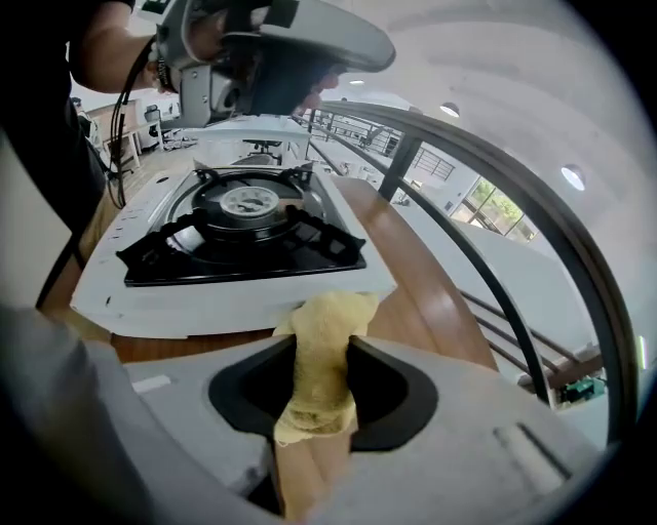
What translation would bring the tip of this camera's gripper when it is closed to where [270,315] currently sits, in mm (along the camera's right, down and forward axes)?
(-37, -7, 9)

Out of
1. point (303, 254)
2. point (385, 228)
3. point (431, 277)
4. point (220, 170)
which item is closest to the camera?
point (303, 254)

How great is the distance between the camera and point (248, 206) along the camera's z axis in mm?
158

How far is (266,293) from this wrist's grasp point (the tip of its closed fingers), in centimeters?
4.5

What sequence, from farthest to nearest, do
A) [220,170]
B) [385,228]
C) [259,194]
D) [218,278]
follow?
[385,228], [220,170], [259,194], [218,278]

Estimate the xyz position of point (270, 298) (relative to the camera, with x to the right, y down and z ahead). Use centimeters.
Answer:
(-4.0, 3.0, 10.8)

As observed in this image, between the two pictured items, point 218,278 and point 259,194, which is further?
point 259,194

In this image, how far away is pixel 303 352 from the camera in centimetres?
8.6

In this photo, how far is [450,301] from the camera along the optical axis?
248 millimetres

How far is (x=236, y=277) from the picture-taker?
0.358 ft

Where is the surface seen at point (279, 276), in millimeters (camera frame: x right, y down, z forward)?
(-36, 14, 119)

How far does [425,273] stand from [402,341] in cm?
16.3

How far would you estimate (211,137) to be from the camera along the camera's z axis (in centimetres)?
71.8

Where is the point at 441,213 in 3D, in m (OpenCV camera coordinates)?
(0.340, -0.129, 0.380)

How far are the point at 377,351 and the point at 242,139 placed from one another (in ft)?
4.111

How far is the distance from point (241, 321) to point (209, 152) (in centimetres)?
128.1

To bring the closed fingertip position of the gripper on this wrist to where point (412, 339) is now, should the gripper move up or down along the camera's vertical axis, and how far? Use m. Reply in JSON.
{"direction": "down", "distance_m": 0.063}

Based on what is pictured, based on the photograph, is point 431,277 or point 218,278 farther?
point 431,277

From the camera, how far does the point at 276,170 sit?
232 millimetres

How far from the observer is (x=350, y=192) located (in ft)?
1.402

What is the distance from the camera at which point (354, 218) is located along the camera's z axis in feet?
0.639

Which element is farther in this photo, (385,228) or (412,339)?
(385,228)

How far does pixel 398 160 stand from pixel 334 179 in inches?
10.08

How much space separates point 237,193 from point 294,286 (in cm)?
13.9

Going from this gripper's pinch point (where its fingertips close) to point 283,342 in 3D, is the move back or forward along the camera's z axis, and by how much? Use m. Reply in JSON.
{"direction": "back", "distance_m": 0.024}

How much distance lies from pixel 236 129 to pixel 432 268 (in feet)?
4.104

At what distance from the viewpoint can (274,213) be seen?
0.531 feet
